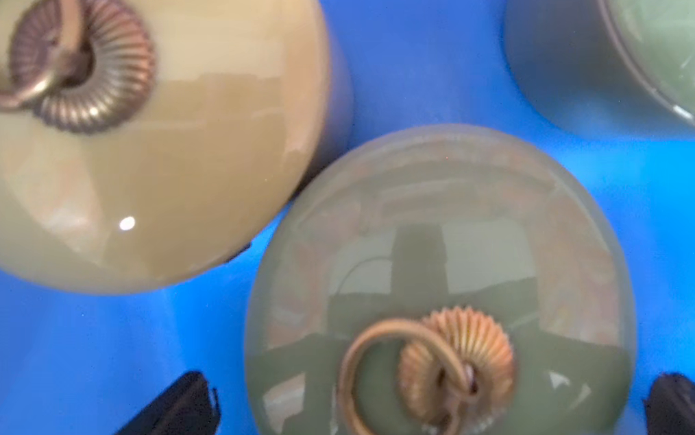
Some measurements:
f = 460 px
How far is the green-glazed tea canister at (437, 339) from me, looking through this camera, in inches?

about 3.3 inches

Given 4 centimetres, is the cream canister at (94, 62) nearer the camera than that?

no

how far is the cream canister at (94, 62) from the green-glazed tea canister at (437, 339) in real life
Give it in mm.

about 72 millimetres

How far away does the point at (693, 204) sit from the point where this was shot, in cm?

about 16.9 centimetres

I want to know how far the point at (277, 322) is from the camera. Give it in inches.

about 3.9 inches

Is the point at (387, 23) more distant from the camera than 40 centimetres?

no

